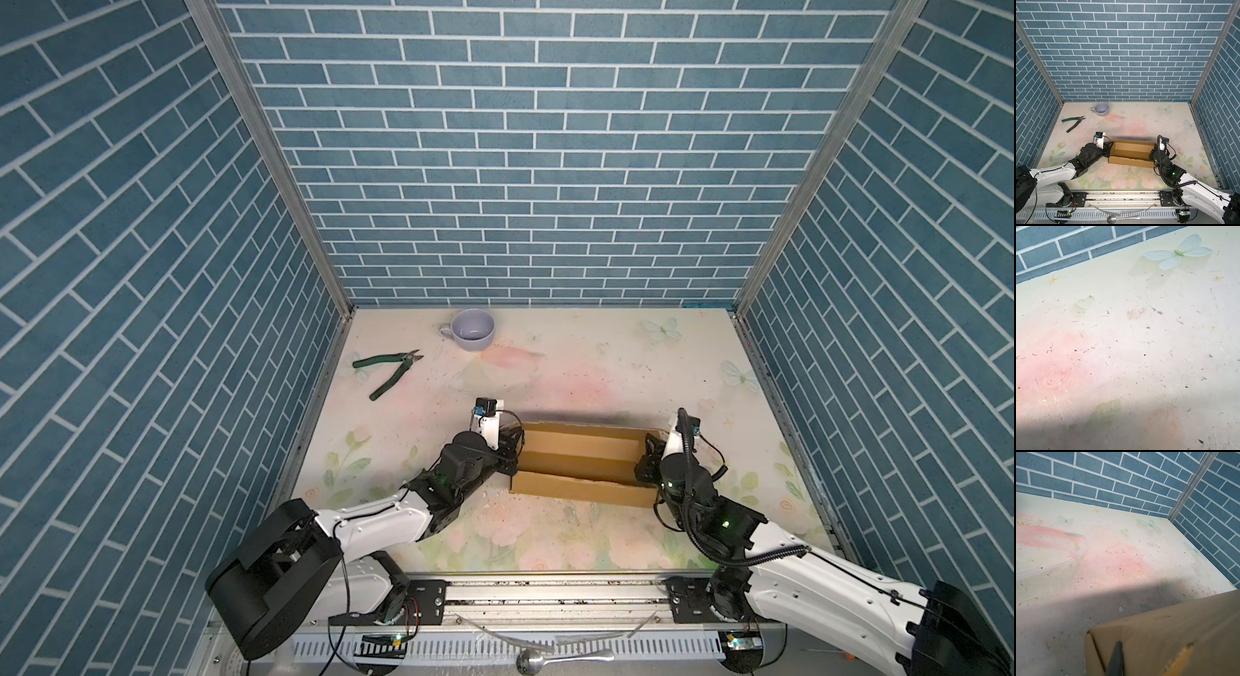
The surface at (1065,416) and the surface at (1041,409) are 3.8 cm apart.
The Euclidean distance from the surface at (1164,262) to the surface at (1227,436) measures 31.5 cm.
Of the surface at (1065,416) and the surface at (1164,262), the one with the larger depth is the surface at (1164,262).
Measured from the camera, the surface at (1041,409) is 26.8 cm away.
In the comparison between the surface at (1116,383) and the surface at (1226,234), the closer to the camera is the surface at (1116,383).
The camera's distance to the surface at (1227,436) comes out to 21.8 cm.
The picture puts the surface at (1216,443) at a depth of 21.4 cm.
